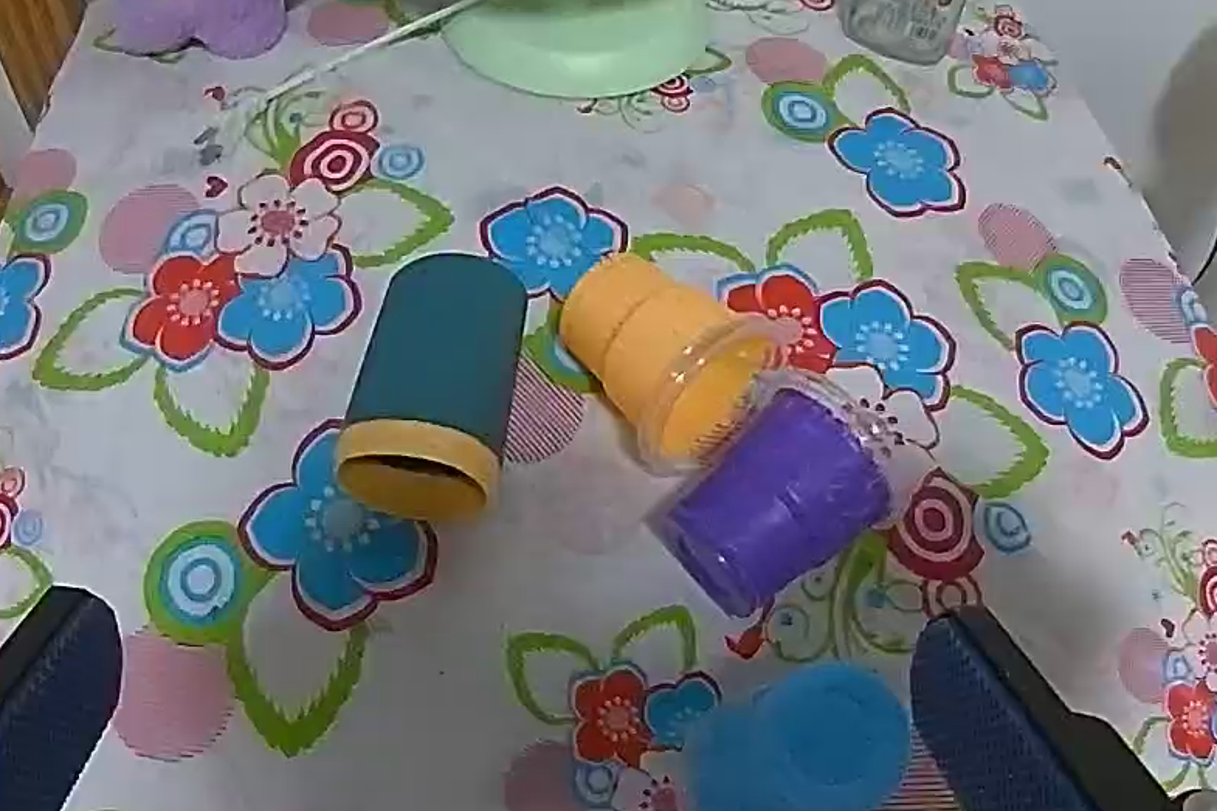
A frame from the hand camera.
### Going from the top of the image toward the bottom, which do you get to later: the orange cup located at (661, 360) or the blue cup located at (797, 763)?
The blue cup.

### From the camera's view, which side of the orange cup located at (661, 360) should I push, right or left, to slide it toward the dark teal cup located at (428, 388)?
Right.

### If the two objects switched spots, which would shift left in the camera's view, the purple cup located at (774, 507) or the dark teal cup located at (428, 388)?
The purple cup.

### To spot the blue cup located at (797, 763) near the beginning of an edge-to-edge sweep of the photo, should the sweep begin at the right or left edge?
Right.

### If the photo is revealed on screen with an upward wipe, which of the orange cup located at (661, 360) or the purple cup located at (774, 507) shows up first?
The purple cup.

